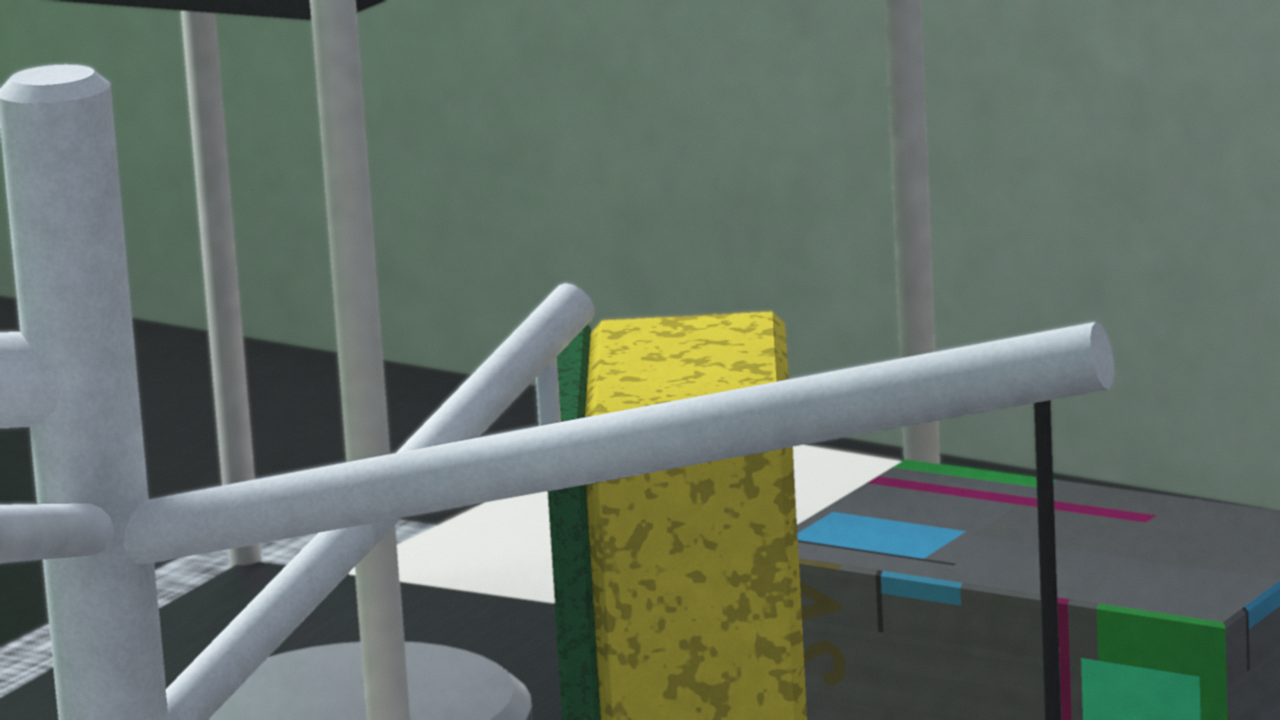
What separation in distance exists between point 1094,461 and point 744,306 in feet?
1.179

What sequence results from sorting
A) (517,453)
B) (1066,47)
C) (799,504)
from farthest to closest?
(1066,47)
(799,504)
(517,453)

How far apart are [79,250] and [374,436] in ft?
1.182

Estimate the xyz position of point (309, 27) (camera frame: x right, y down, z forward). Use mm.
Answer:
(-299, -301, 4375)

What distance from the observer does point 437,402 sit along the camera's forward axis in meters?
4.297

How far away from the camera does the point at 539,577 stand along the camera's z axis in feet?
4.506

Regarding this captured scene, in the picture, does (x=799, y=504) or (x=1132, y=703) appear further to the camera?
(x=799, y=504)

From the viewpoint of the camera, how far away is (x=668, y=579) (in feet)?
2.444

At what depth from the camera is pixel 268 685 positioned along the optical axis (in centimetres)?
116.4

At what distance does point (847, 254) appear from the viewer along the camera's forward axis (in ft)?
13.387

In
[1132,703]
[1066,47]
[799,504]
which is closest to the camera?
[1132,703]

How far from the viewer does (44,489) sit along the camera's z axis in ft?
2.154

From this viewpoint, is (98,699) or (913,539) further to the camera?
(913,539)

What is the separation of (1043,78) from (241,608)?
2.645 metres

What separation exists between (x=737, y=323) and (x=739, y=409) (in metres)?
0.170

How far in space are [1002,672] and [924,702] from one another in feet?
0.062

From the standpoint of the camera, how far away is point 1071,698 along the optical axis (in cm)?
88.1

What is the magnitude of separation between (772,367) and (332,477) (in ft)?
0.446

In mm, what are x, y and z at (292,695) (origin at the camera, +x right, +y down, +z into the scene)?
(-83, 80, 1156)

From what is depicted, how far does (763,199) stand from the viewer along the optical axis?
4.118 meters

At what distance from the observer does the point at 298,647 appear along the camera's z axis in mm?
1289

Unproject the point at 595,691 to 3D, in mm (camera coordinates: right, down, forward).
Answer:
(-7, 52, 751)

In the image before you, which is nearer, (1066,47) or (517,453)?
(517,453)
